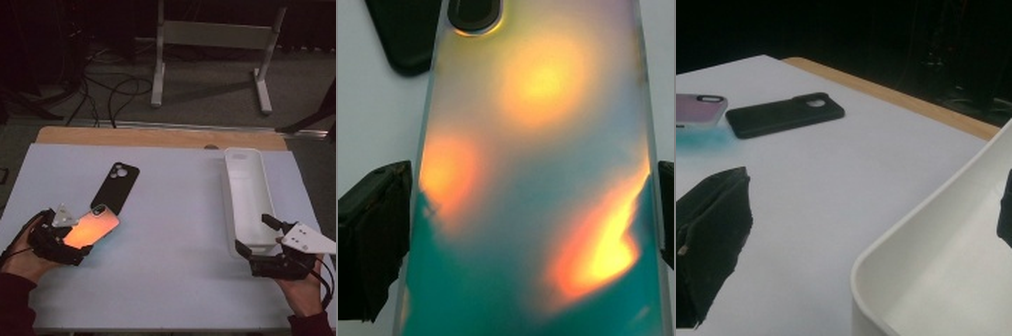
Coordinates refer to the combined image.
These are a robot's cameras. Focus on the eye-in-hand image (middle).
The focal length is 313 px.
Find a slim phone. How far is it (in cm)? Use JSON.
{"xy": [536, 175], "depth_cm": 8.5}
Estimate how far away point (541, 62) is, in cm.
9.7
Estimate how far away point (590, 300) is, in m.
0.076
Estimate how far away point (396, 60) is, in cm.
16.2
